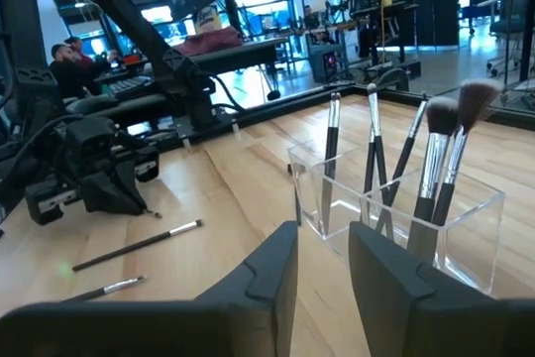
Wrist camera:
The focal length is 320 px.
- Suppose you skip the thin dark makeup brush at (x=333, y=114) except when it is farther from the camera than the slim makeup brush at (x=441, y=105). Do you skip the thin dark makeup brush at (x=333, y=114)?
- No.
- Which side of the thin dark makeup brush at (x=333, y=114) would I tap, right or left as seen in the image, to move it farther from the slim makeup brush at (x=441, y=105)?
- Right.
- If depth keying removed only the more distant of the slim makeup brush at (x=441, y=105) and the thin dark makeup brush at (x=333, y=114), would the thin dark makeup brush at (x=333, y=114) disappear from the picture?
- Yes.
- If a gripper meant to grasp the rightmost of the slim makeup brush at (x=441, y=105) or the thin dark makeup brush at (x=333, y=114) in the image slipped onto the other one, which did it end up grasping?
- The thin dark makeup brush.
